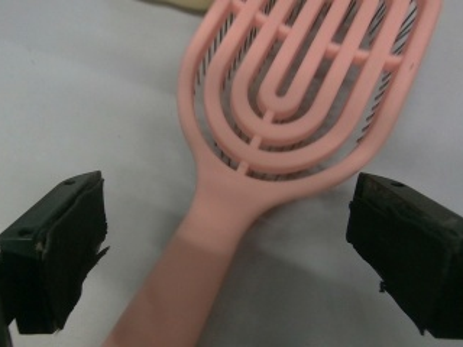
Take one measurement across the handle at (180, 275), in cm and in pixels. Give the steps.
Real size: about 2.1 cm
Edges: (158, 262), (215, 297)
Apparent size = sqrt((215 - 158)^2 + (297 - 262)^2) = 67 px
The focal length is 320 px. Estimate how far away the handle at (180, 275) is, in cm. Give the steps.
Distance from the camera = focal length * real size / apparent size = 320 * 2.1 / 67 = 10.0 cm
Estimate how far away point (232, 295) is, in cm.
11.8
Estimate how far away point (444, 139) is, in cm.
12.8
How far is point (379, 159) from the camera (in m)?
0.128
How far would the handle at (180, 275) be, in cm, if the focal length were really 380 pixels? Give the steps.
Distance from the camera = focal length * real size / apparent size = 380 * 2.1 / 67 = 11.9 cm
